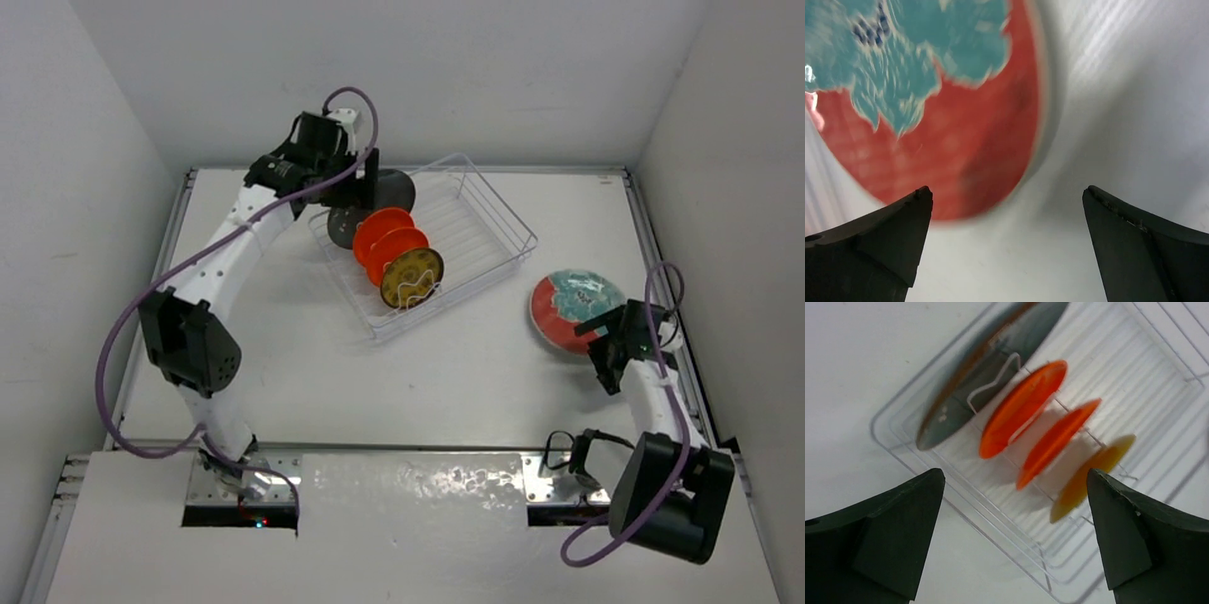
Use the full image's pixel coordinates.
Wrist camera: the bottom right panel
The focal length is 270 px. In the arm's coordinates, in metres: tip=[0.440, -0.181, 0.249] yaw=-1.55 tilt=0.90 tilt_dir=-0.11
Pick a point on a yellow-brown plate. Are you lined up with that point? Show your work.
Yellow-brown plate: pixel (1078, 483)
Spot straight below the gripper: (993, 456)
Offset right in the picture ≈ 0.085 m
Offset up in the picture ≈ -0.025 m
Picture right, in the arm's axes = (cos(yaw), sin(yaw)) = (cos(-1.55), sin(-1.55)) = (0.021, -1.000)
Picture up, in the arm's axes = (-sin(yaw), cos(yaw)) = (1.000, 0.021)
Move = offset right * picture right + offset up * picture up = 0.085 * (0.021, -1.000) + (-0.025) * (1.000, 0.021) = (-0.023, -0.086) m
New position = tip + move = (0.440, -0.181) + (-0.023, -0.086) = (0.417, -0.267) m
Distance to move = sqrt((-0.023)^2 + (-0.086)^2) = 0.089 m
Lined up (within 0.02 m)? 0.089 >= 0.02, so no
